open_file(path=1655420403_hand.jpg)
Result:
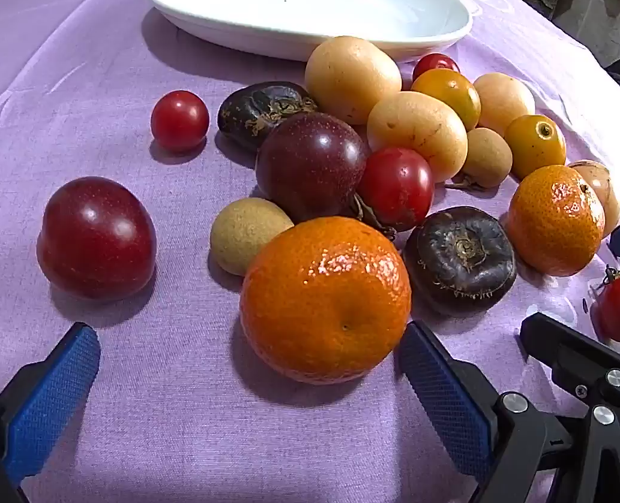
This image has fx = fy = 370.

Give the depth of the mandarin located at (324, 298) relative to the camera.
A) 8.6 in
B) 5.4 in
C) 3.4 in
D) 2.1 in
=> C
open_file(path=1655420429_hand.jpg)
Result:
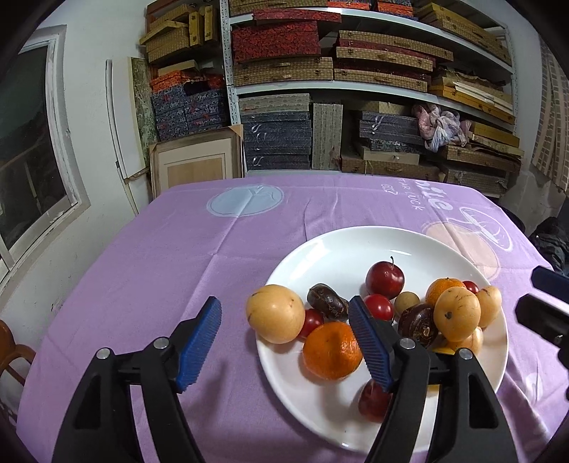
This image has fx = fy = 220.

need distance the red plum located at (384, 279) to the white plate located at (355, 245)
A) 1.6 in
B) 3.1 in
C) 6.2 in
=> B
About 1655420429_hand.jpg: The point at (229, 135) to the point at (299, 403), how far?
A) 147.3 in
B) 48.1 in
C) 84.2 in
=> B
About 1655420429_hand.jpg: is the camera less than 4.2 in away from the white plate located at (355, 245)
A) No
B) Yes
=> A
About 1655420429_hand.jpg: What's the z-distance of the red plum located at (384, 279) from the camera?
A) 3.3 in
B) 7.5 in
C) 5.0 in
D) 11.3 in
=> B
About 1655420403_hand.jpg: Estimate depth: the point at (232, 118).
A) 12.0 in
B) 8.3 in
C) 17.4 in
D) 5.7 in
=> D
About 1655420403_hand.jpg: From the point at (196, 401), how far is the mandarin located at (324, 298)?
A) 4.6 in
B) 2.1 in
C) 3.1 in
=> B
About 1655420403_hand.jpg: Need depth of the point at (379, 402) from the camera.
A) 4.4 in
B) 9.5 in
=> A
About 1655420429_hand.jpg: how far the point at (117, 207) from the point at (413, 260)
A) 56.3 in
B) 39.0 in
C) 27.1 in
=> A
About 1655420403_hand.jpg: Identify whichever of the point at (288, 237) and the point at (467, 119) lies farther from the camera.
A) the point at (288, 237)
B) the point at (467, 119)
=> B
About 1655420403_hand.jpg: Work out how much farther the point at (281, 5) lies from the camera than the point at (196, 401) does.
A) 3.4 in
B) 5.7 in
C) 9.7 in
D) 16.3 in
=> B
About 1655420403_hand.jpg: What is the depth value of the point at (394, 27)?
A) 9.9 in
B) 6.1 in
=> A
